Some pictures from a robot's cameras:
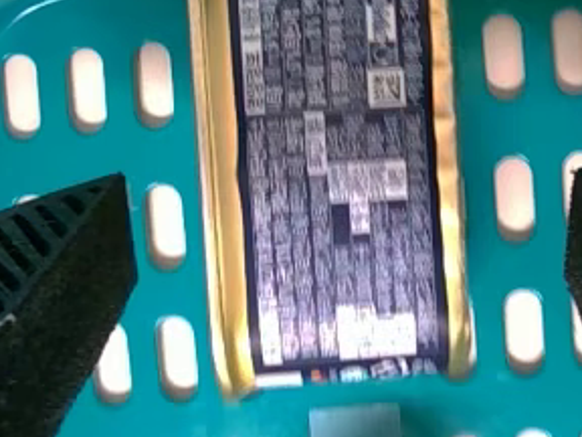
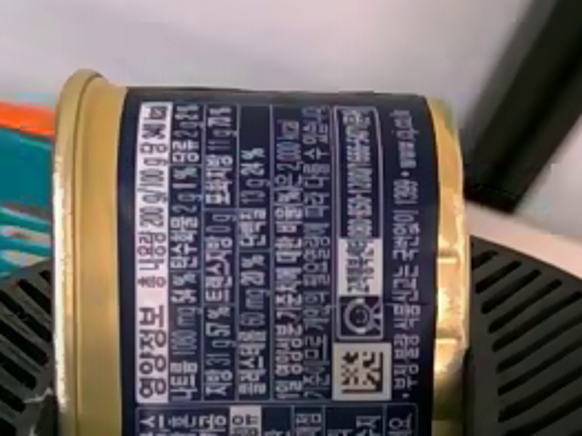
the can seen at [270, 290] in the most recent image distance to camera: 10 cm.
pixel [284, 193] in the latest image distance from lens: 10 cm.
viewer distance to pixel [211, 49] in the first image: 17 cm.
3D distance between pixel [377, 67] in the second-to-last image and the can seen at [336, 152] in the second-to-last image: 2 cm.
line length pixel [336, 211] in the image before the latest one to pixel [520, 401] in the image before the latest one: 9 cm.
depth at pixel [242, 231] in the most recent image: 10 cm.
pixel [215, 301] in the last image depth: 10 cm.
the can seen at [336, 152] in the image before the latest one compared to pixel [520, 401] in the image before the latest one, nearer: The can seen at [336, 152] in the image before the latest one.
